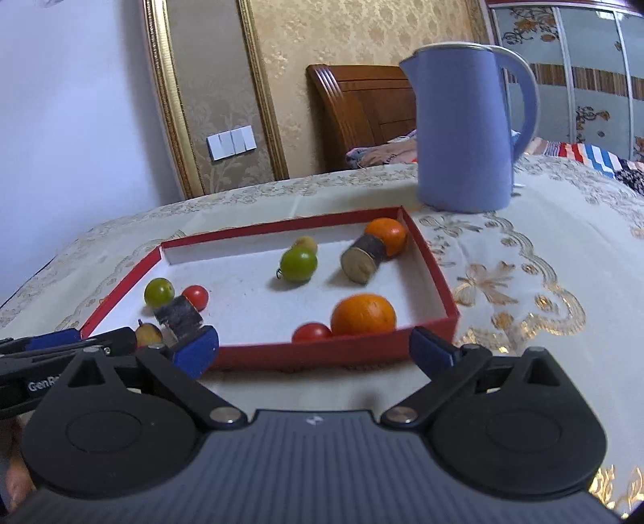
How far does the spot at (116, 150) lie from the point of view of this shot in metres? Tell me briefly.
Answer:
Depth: 0.836 metres.
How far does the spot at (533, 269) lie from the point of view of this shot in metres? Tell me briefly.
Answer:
Depth: 0.234 metres.
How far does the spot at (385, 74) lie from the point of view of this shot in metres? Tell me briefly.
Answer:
Depth: 1.334 metres.
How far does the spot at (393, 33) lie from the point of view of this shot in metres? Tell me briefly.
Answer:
Depth: 1.373 metres.
